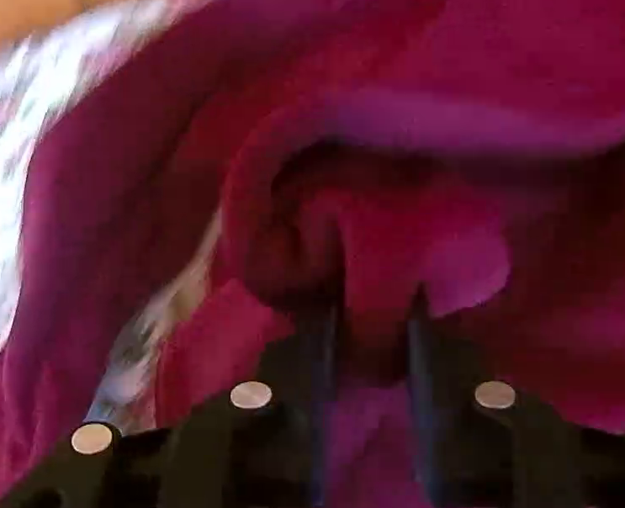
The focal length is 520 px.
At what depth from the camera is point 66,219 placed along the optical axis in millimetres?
260

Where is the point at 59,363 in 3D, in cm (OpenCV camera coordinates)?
(-14.0, 6.5, 25.8)

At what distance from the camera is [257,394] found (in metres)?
0.083

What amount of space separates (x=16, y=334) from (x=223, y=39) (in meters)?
0.224

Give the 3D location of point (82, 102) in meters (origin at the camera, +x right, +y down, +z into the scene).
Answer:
(-0.137, -0.083, 0.273)

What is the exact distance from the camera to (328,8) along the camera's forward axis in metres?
0.327

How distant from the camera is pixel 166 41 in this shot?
30.1 cm

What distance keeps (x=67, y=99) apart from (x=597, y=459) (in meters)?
0.488

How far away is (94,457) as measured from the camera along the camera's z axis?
0.071 m

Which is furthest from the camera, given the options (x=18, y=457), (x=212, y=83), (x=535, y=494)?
(x=212, y=83)

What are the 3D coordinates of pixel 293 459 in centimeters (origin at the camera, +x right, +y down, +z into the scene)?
(-0.3, 3.2, 7.5)

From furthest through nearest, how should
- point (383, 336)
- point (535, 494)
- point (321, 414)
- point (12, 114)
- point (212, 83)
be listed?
point (12, 114) → point (212, 83) → point (383, 336) → point (321, 414) → point (535, 494)

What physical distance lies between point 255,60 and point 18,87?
339 millimetres

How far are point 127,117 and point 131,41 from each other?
8.55 inches

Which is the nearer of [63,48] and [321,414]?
[321,414]

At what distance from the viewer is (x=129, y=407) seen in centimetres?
25.5

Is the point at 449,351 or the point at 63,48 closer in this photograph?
the point at 449,351

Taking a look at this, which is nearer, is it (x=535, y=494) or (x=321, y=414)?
(x=535, y=494)

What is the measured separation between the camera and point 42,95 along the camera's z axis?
0.457 m

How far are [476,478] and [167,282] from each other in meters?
0.239

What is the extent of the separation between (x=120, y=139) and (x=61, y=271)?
0.082m

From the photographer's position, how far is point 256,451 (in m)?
0.077

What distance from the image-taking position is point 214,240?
0.285 m
